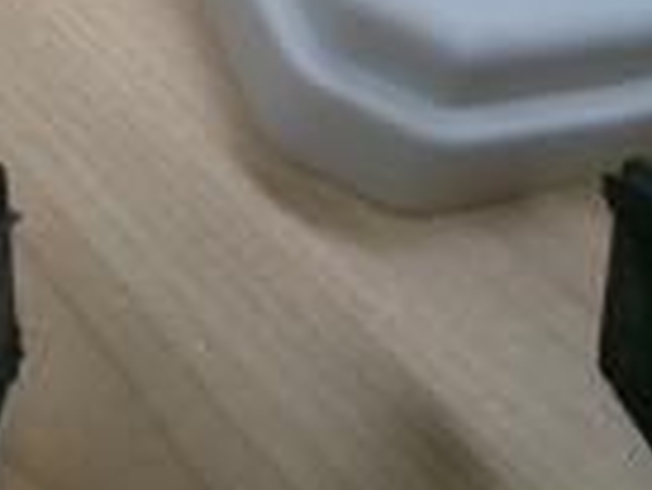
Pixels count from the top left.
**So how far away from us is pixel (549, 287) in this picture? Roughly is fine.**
14 cm.

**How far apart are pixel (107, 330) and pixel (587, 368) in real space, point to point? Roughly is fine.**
6 cm.

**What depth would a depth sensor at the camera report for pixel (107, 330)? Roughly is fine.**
12 cm.

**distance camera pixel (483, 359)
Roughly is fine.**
13 cm.

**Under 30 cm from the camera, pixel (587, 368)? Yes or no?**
Yes.

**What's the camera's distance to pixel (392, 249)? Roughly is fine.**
13 cm.

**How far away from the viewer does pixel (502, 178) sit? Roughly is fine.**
13 cm.

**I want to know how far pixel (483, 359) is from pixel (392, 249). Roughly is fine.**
2 cm.

